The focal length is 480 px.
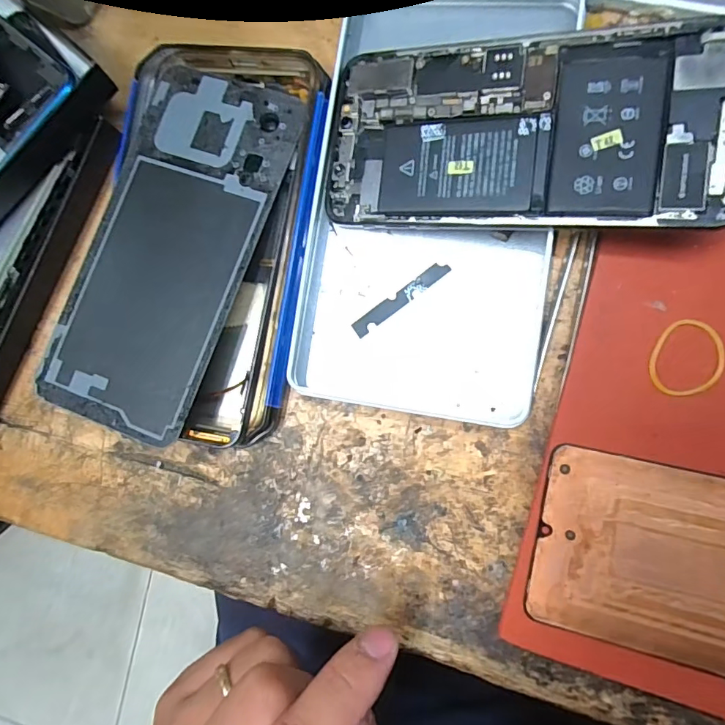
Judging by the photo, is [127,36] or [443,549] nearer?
[443,549]

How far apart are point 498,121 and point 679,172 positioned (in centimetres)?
6.8

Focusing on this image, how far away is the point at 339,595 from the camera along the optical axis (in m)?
0.204

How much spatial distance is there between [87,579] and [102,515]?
0.946m

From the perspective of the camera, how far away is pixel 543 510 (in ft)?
0.617

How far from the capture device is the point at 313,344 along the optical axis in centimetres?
21.5

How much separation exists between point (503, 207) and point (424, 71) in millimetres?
70

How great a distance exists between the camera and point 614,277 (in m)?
0.191

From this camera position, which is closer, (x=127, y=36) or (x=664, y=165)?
(x=664, y=165)

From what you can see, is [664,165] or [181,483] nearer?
[664,165]

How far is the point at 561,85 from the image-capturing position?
0.183 metres

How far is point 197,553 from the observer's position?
214 millimetres

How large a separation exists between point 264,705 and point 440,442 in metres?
0.112

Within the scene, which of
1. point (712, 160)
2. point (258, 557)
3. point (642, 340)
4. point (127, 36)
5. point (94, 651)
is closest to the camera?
point (712, 160)

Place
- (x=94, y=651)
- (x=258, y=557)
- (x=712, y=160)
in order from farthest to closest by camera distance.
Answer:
(x=94, y=651) > (x=258, y=557) > (x=712, y=160)

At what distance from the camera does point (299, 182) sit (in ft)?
0.674

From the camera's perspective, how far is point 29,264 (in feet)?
0.721

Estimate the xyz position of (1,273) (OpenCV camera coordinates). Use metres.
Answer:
(-0.162, -0.040, 0.214)

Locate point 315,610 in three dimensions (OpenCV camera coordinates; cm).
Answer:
(-2.0, 10.7, 20.5)

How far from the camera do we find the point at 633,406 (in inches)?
7.36

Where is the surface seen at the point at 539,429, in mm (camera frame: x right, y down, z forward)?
(73, 28, 198)

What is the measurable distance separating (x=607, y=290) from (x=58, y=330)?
233 millimetres

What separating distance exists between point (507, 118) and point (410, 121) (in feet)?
0.131
